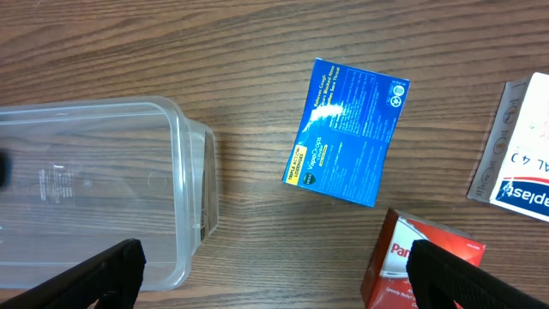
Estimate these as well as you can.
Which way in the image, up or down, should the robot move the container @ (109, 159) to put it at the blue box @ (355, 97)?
up
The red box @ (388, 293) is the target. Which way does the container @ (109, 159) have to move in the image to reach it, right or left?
right
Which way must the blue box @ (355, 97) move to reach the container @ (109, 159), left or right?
left
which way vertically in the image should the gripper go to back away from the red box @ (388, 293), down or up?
up
